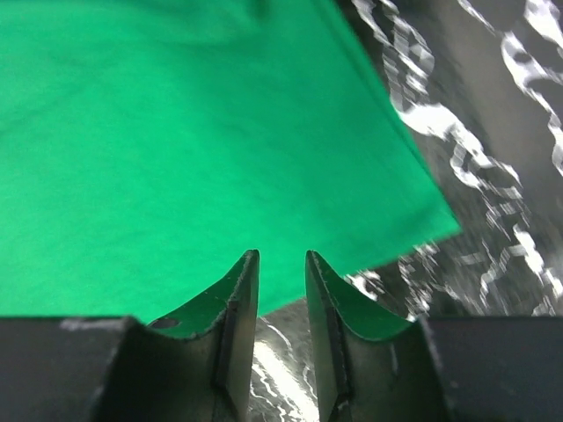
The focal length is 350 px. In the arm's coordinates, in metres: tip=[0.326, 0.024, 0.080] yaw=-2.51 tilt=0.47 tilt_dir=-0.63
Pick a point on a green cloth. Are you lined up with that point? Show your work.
Green cloth: at (182, 135)
Where the gripper would land: (299, 198)
Error right in the picture ≈ -0.070 m
Error up in the picture ≈ 0.038 m
Picture right, in the arm's axes = (cos(yaw), sin(yaw)) = (cos(-2.51), sin(-2.51)) = (-0.807, -0.590)
Picture up, in the arm's axes = (-sin(yaw), cos(yaw)) = (0.590, -0.807)
Move = error right × picture right + error up × picture up = -0.070 × (-0.807, -0.590) + 0.038 × (0.590, -0.807) = (0.079, 0.011) m
Target = tip + move = (0.326, 0.024) + (0.079, 0.011) = (0.405, 0.035) m
Distance to move = √(0.079² + 0.011²) = 0.080 m
Lined up (within 0.02 m)? 0.080 ≥ 0.02, so no
